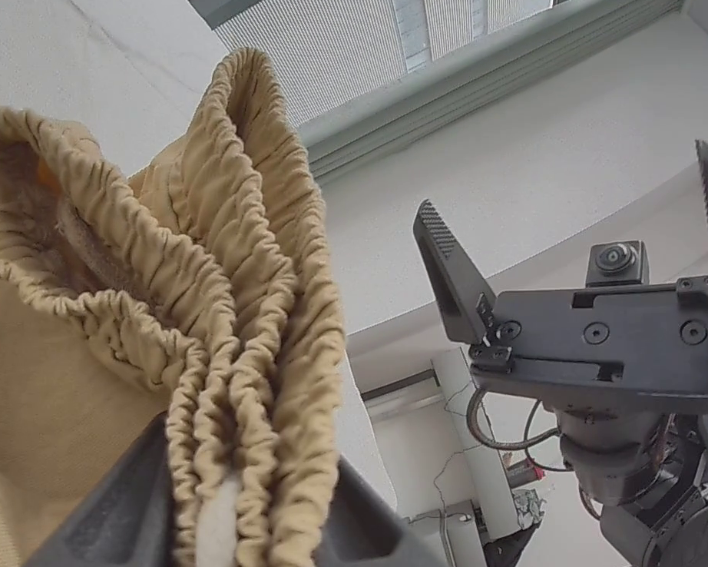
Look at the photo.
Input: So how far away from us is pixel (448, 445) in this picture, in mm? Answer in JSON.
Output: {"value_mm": 2389}
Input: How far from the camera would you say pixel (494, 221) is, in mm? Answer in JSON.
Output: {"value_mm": 1895}
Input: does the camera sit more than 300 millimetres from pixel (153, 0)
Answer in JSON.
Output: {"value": true}
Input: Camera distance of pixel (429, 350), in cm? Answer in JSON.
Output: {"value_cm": 250.3}
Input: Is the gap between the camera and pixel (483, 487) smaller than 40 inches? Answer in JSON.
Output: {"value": false}
